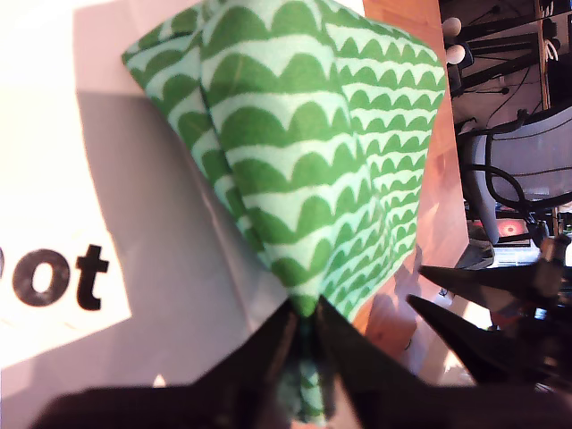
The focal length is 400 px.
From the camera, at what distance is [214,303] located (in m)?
0.17

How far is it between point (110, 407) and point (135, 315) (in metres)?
0.09

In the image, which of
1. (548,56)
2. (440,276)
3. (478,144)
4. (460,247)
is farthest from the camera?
(548,56)

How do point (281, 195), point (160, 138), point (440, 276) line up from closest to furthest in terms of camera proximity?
point (281, 195) → point (160, 138) → point (440, 276)

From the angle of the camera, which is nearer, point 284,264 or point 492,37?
point 284,264

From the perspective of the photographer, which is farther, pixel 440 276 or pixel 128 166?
pixel 440 276

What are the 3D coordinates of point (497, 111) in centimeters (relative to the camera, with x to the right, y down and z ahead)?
(147.7, -77.9, 292.6)

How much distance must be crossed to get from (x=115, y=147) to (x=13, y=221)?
0.04 m

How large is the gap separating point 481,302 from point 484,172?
71.12 inches

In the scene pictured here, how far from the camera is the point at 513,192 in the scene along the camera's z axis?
6.476 feet

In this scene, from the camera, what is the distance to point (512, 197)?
6.538 ft

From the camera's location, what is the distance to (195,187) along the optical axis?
161 millimetres

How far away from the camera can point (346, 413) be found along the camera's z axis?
83 mm

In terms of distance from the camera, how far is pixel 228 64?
11.0 centimetres

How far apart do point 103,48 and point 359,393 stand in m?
0.13

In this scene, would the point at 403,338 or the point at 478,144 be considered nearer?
the point at 403,338

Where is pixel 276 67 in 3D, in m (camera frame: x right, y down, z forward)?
(-0.004, -0.041, 0.110)

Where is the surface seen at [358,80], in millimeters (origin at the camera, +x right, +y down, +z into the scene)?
(30, -62, 181)

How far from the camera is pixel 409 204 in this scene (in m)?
0.27

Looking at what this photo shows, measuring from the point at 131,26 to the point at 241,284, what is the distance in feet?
0.36

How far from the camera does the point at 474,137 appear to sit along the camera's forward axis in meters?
1.91

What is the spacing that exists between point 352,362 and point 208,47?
0.293 ft

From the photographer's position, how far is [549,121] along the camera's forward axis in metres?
1.79
